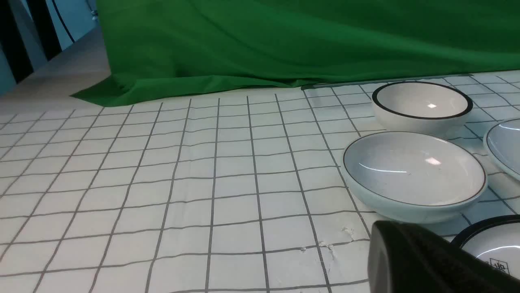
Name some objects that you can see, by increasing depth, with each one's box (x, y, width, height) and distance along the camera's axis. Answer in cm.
white plate with black rim: [451, 215, 69, 64]; 30.2 cm
white bowl: [341, 131, 146, 92]; 40.5 cm
white bowl: [372, 81, 101, 55]; 48.4 cm
green cloth: [74, 0, 446, 106]; 61.0 cm

